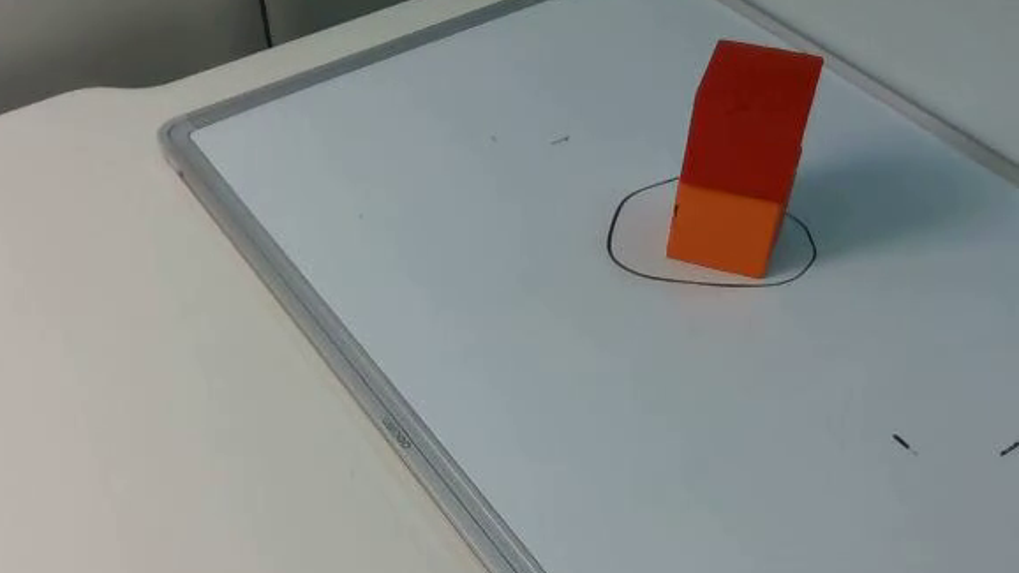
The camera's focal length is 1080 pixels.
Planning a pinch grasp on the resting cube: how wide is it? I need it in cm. 5.1 cm, roughly.
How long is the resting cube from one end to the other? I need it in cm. It's about 10.6 cm long.
